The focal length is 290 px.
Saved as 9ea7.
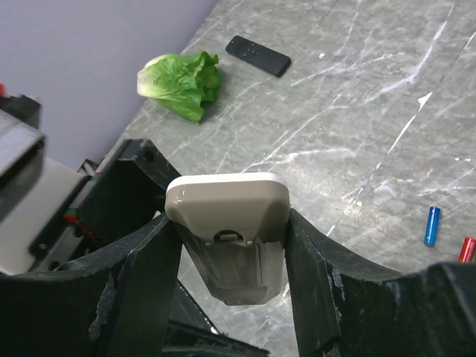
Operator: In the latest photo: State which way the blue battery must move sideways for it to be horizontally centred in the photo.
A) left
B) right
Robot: A
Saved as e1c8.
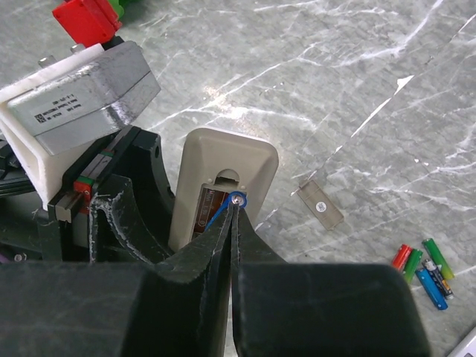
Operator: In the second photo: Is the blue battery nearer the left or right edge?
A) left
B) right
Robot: B
